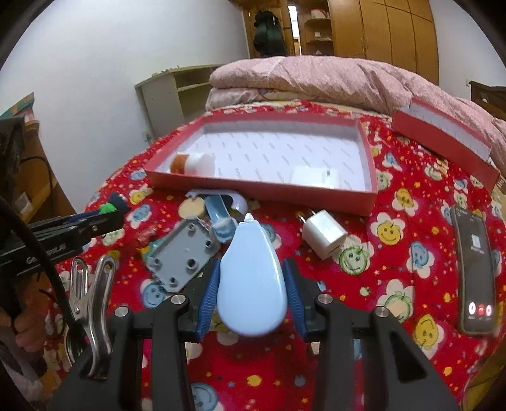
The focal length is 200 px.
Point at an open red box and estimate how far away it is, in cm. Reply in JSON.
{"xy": [262, 190], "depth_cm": 18.4}
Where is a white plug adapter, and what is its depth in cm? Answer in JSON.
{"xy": [324, 236], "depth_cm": 13.9}
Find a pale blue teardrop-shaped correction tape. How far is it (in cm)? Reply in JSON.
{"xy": [251, 285], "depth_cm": 9.6}
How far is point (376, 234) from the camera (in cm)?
15.6
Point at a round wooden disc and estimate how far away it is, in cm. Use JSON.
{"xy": [191, 207], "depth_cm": 19.6}
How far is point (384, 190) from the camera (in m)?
0.19
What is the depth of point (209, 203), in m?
0.19
